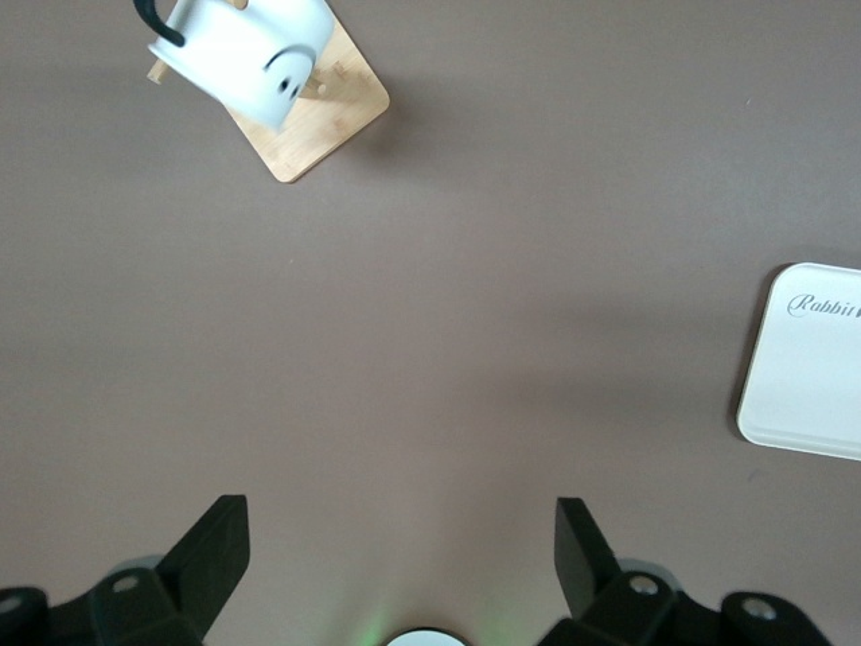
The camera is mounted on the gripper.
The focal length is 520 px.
Expressed in the hand's own frame, the displacement to the mug is 4 inches to the left, 8 inches up and 7 inches forward.
